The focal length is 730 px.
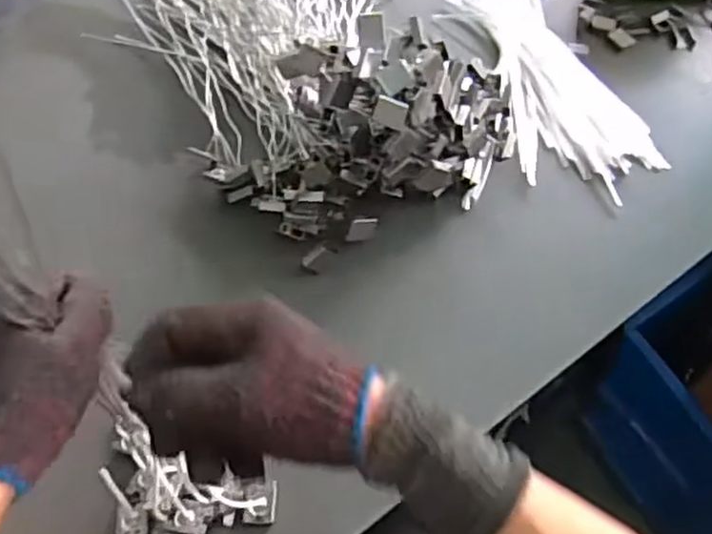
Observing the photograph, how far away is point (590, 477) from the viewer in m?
1.428

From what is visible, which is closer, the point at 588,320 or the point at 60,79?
the point at 588,320

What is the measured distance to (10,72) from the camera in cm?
104.8

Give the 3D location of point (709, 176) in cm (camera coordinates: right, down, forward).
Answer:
(45.4, -11.5, 90.3)

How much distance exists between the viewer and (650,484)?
4.206 feet

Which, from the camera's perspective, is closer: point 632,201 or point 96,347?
point 96,347

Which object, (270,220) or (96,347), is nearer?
(96,347)

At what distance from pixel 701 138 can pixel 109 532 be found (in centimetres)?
83.0

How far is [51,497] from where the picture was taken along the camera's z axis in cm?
68.3

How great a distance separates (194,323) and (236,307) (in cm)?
2.4

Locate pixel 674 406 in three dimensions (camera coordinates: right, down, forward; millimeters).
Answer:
(499, 218, 1136)

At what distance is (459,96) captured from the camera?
0.825 metres

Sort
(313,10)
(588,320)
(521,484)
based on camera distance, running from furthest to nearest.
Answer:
(313,10) > (588,320) > (521,484)

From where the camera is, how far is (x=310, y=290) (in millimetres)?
823

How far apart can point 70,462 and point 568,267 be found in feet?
1.775

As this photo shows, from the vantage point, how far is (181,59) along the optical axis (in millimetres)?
1029

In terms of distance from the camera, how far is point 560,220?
2.824ft

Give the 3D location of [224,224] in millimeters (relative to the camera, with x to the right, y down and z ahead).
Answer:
(-151, -50, 854)

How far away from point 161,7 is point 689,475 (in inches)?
43.64

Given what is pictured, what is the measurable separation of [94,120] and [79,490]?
52.0 centimetres

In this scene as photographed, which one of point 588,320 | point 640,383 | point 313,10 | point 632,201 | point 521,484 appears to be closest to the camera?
point 521,484

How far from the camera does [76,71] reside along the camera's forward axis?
1058 millimetres

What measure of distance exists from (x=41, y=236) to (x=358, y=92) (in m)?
0.390
